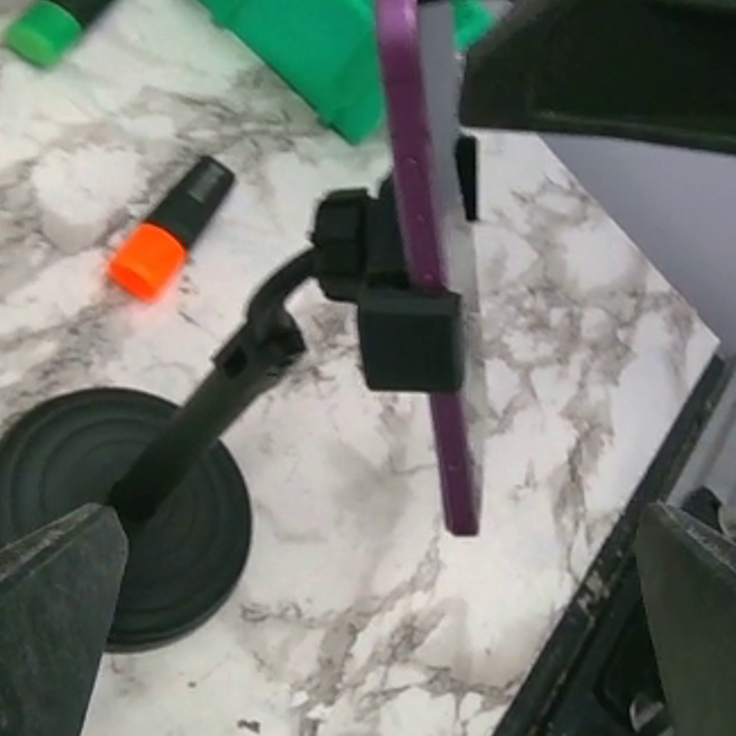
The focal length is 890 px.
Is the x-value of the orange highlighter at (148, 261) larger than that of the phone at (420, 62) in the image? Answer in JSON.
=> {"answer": "no"}
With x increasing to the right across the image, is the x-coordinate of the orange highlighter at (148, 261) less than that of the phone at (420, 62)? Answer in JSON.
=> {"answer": "yes"}
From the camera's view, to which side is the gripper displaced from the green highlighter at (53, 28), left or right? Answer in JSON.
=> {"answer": "right"}
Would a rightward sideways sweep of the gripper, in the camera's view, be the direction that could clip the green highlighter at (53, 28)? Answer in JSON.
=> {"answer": "no"}
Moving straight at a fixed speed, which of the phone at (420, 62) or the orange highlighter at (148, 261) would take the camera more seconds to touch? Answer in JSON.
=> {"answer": "the orange highlighter"}
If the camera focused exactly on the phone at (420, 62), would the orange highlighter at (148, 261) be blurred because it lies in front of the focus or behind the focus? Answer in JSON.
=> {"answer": "behind the focus"}
